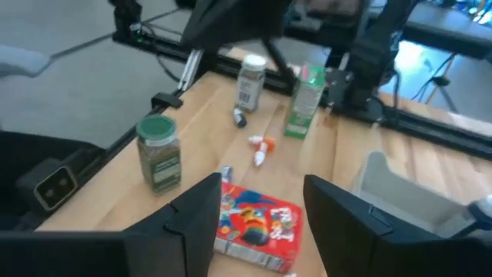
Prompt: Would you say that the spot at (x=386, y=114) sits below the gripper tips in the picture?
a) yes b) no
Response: b

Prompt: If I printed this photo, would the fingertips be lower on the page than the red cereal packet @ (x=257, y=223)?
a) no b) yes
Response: a

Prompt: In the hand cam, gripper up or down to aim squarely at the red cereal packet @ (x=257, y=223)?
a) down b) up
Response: a

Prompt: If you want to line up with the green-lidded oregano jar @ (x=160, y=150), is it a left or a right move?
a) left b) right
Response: a

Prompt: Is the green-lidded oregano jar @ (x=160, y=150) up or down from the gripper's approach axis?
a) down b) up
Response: a

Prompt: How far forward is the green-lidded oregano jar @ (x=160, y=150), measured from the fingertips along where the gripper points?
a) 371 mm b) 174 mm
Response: b

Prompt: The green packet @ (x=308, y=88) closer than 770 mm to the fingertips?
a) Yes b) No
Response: a

